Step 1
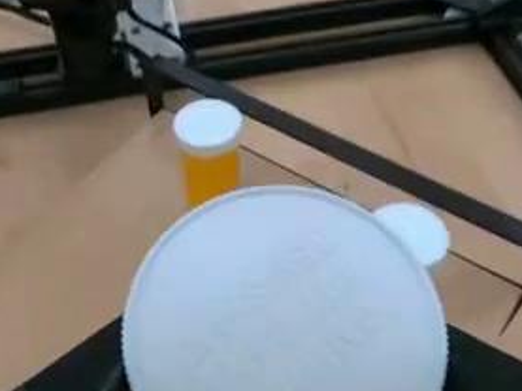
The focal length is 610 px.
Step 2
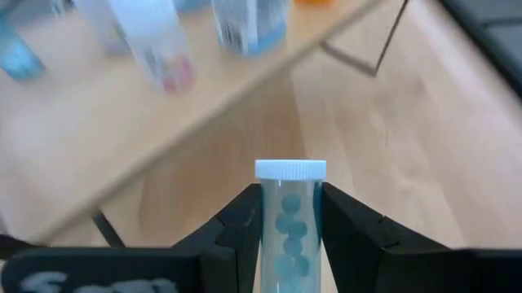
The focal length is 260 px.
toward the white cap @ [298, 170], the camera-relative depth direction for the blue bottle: closer
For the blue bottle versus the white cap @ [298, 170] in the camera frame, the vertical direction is up.
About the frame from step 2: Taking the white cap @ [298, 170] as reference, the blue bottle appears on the left side in the photo.
